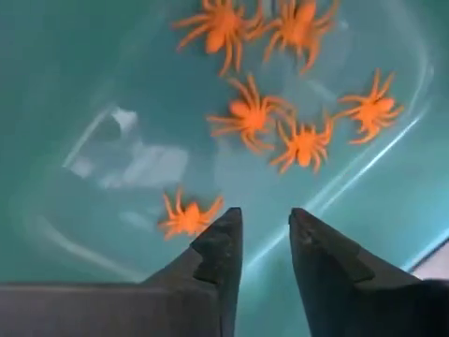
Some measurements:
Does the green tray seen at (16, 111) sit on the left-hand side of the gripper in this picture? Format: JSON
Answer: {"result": true}
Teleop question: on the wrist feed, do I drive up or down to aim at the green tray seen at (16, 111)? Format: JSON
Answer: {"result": "up"}
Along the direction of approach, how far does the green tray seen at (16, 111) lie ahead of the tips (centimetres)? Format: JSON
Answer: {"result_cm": 0.7}
